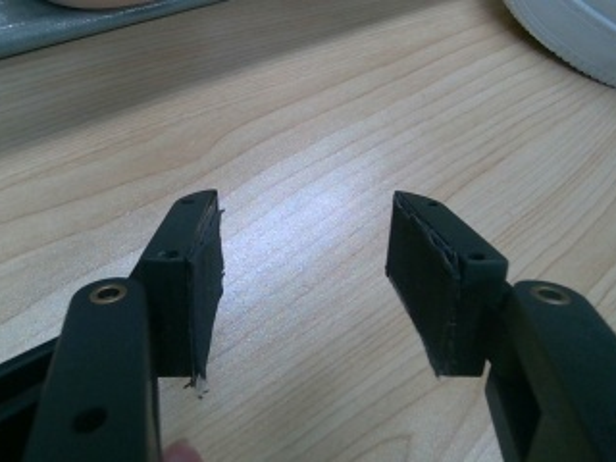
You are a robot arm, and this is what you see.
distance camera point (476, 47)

approx. 25 centimetres

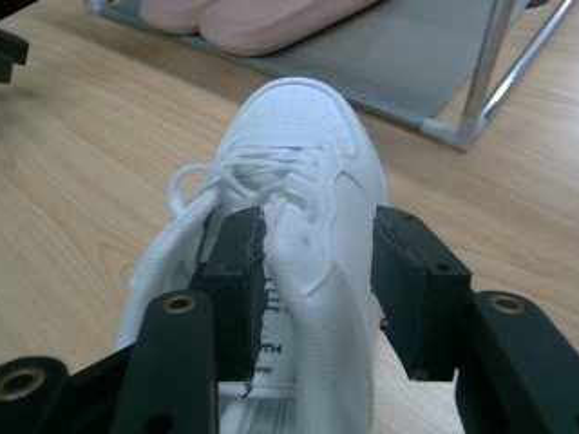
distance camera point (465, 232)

approx. 23 centimetres

